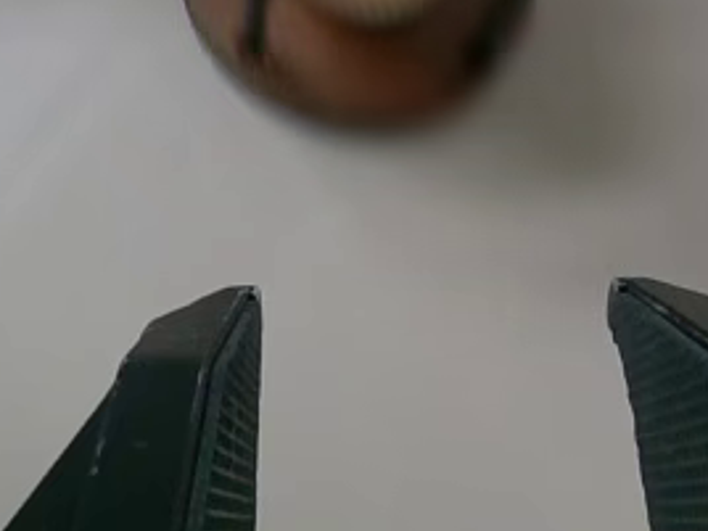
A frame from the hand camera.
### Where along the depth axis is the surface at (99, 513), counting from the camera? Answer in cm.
6.8

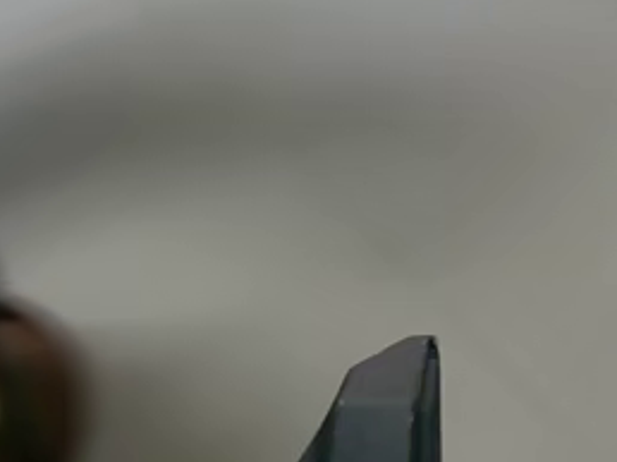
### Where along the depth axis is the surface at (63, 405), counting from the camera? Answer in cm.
29.9

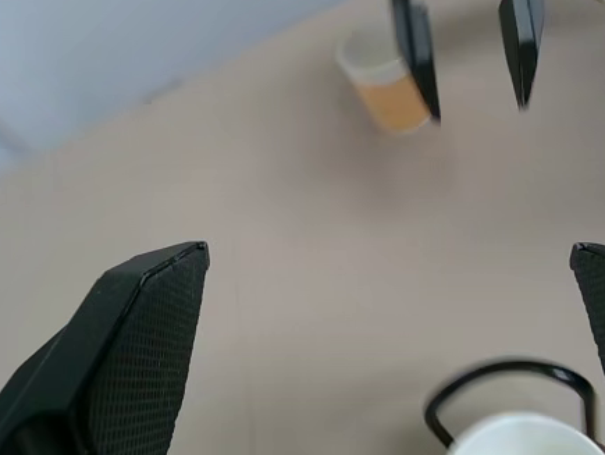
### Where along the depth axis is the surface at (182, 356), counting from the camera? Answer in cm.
9.1

